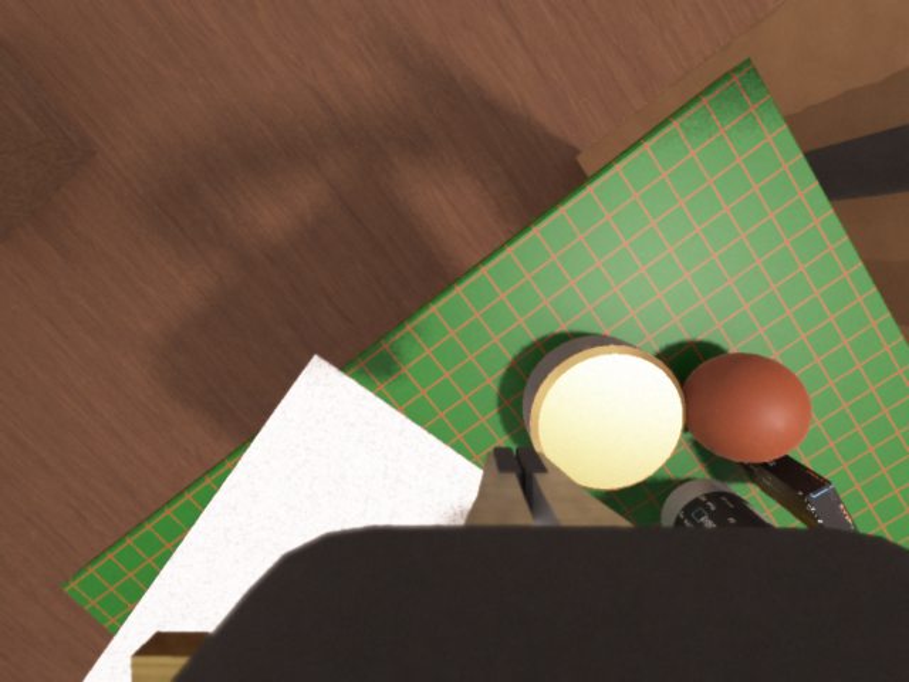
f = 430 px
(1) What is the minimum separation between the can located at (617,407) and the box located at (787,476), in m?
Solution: 0.050
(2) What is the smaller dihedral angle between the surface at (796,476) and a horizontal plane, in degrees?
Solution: 90
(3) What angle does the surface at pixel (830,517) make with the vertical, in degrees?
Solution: 90
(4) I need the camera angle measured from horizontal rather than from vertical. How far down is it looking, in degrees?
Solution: 78
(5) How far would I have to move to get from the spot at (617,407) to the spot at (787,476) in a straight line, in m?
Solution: 0.096
